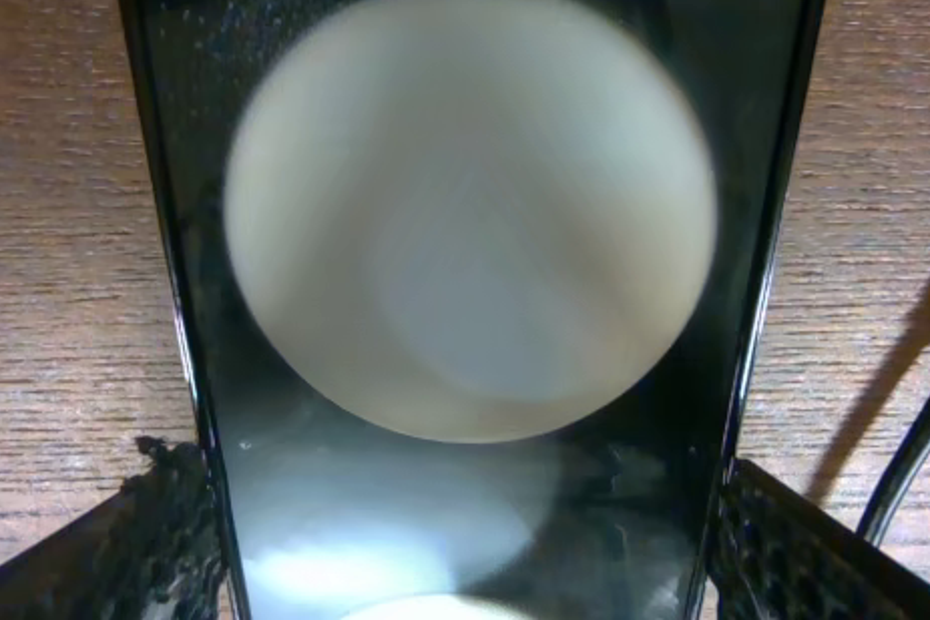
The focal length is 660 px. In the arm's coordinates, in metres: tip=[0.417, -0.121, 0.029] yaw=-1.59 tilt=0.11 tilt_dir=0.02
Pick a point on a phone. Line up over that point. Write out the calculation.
Phone: at (547, 526)
Spot straight below the gripper: (472, 490)
Gap right in the image ≈ 0.010 m
Gap up in the image ≈ -0.001 m
Image right, in the arm's axes = (cos(yaw), sin(yaw)) = (cos(-1.59), sin(-1.59)) = (-0.019, -1.000)
Image up, in the arm's axes = (-sin(yaw), cos(yaw)) = (1.000, -0.019)
Move = gap right · image right + gap up · image up = 0.010 · (-0.019, -1.000) + (-0.001) · (1.000, -0.019) = (-0.001, -0.010) m
Goal = tip + move = (0.417, -0.121) + (-0.001, -0.010) = (0.416, -0.131) m
Length of the move = √((-0.001)² + (-0.010)²) = 0.010 m
Lined up before moving (within 0.02 m)? 0.010 < 0.02, so yes
